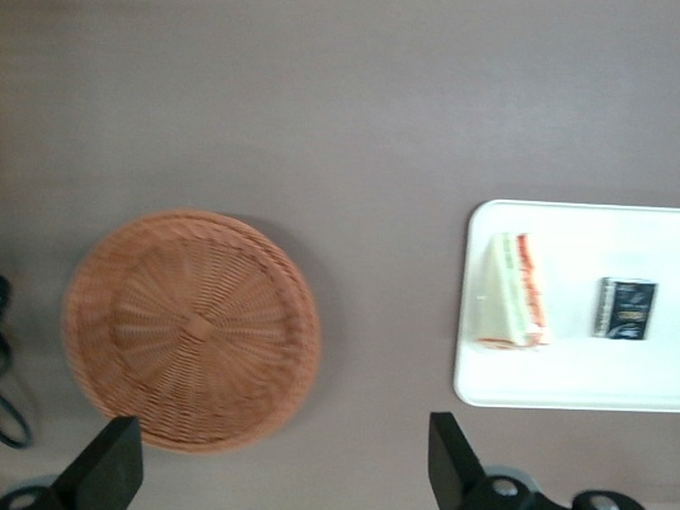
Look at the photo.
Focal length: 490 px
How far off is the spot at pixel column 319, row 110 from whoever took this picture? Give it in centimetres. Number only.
57.3

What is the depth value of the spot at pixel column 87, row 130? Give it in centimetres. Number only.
57.9

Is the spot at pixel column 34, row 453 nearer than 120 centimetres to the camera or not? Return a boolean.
true

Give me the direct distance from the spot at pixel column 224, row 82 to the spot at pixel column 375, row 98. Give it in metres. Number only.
0.175

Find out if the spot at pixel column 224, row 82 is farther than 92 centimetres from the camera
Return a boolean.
false

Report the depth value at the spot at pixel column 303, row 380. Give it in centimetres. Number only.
57.5

